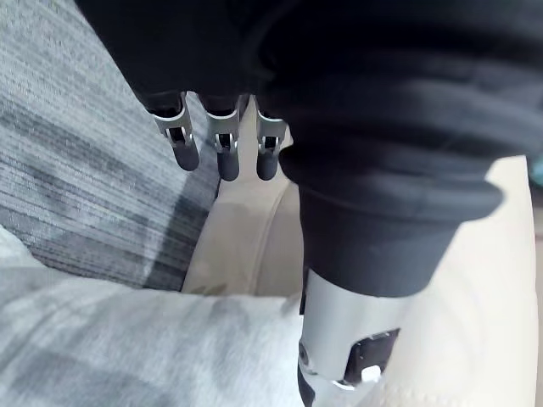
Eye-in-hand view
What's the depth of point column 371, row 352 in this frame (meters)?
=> 0.07 m
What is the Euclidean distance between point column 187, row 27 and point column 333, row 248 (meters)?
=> 0.06 m
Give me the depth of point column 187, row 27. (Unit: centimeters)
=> 6 cm
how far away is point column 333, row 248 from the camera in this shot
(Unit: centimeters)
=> 6 cm
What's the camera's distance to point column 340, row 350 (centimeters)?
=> 7 cm
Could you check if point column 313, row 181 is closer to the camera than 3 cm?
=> no
